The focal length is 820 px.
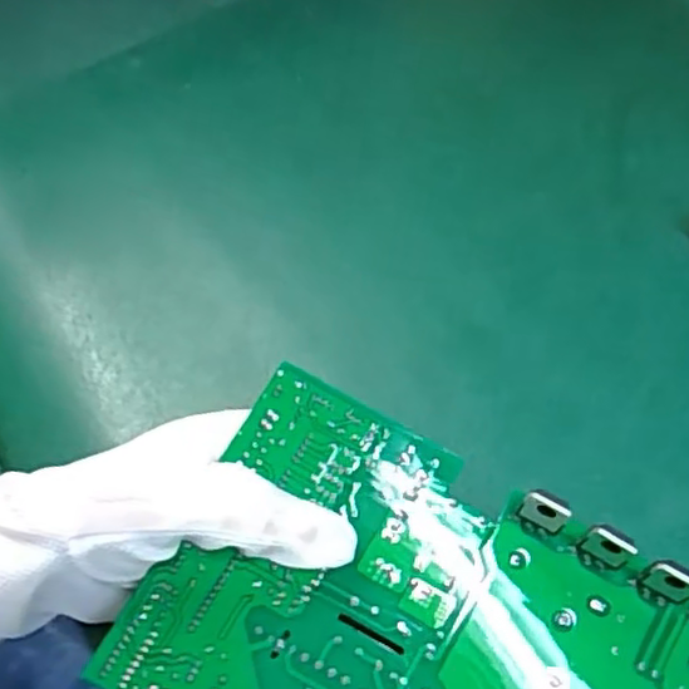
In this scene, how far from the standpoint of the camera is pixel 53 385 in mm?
403

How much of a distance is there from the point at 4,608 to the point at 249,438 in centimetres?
9.8

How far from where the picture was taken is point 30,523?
0.28 m

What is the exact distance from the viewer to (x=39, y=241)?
46.2 cm

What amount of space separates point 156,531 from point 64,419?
0.15 metres

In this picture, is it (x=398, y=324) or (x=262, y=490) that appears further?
(x=398, y=324)

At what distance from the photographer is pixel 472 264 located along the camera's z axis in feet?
1.44

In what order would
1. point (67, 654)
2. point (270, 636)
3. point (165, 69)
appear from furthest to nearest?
point (165, 69), point (67, 654), point (270, 636)

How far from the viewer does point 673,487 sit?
1.118 ft

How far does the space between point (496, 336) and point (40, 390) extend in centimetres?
22.0

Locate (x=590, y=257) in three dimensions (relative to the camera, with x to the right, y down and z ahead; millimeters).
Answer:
(129, -44, 427)

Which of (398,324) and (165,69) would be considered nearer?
(398,324)

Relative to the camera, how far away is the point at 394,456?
291mm

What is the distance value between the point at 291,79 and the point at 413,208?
0.13 m

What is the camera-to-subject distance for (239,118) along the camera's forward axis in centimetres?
50.7

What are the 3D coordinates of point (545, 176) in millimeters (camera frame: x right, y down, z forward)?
(113, -93, 465)

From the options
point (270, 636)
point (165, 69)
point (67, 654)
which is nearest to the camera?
point (270, 636)

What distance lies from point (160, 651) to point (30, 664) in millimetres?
184

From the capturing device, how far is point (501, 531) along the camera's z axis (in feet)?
0.92

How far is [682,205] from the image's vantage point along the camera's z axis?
43.6 cm

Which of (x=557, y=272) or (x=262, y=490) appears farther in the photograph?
(x=557, y=272)

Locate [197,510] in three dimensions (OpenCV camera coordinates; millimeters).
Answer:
(-46, 53, 263)

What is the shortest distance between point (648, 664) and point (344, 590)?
10.6 centimetres
